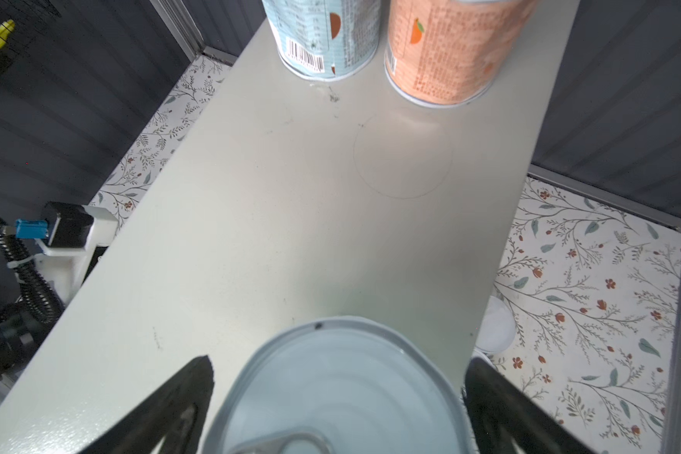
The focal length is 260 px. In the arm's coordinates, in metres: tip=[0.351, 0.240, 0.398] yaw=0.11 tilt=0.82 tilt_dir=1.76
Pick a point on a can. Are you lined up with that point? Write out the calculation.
Can: at (327, 32)
Spot straight below the gripper: (342, 359)
Gap right in the picture ≈ -0.004 m
Gap up in the picture ≈ 0.162 m
Picture right, in the arm's axes = (cos(yaw), sin(yaw)) = (cos(0.11), sin(0.11)) = (0.994, 0.110)
Picture up, in the arm's axes = (-sin(yaw), cos(yaw)) = (-0.110, 0.994)
Move = gap right × picture right + gap up × picture up = -0.004 × (0.994, 0.110) + 0.162 × (-0.110, 0.994) = (-0.022, 0.161) m
Goal = tip + move = (0.351, 0.240) + (-0.022, 0.161) = (0.329, 0.401) m
Length of the move = √((-0.022)² + 0.161²) = 0.162 m
Lined up (within 0.02 m)? 0.162 ≥ 0.02, so no
